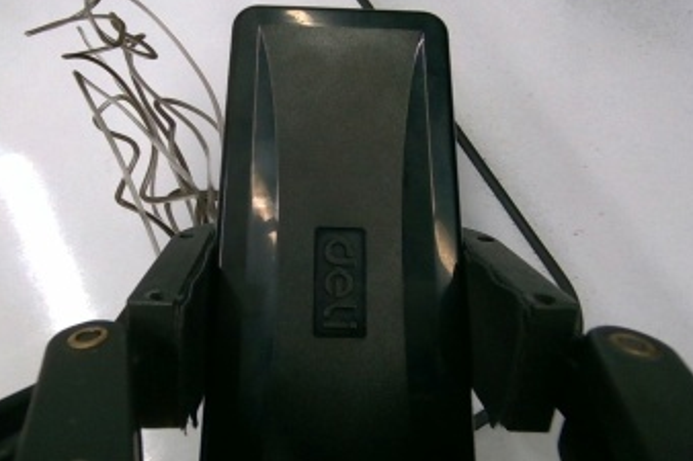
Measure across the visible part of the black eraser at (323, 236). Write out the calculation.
Real size: about 4.3 cm
Edge pixels: (220, 238), (458, 235)
Size in pixels = sqrt((458 - 220)^2 + (238 - 235)^2) = 238 px
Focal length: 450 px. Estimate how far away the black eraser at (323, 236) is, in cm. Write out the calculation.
Depth = focal length * real size / size in pixels = 450 * 4.3 / 238 = 8.1 cm
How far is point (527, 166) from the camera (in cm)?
13.8
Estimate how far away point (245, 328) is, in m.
0.076
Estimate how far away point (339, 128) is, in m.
0.083
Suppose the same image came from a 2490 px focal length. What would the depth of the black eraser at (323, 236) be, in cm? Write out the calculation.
Depth = focal length * real size / size in pixels = 2490 * 4.3 / 238 = 45.0 cm
